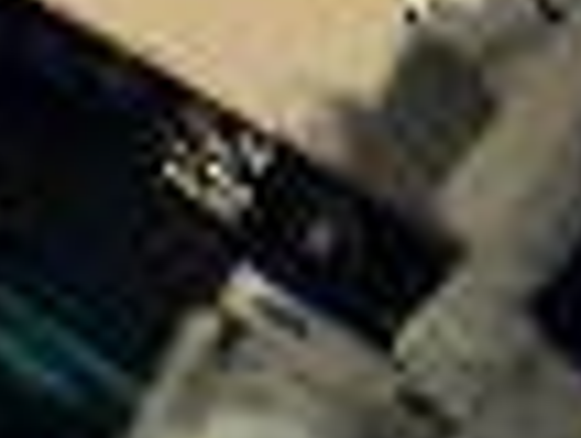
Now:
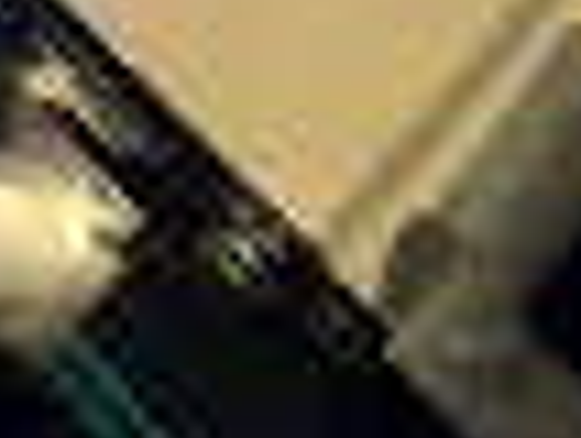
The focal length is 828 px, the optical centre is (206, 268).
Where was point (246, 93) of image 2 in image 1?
out of view
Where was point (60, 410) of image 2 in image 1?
out of view
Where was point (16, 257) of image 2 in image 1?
out of view
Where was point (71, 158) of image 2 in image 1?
out of view
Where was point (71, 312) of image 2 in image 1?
out of view
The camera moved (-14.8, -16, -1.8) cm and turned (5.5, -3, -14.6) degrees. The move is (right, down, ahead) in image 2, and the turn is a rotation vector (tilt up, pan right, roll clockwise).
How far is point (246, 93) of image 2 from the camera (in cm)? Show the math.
Match in image 1: out of view, so can't triangulate
Estimated depth ≈ 42.4 cm
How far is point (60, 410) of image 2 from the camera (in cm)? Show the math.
Match in image 1: out of view, so can't triangulate
Estimated depth ≈ 55.9 cm
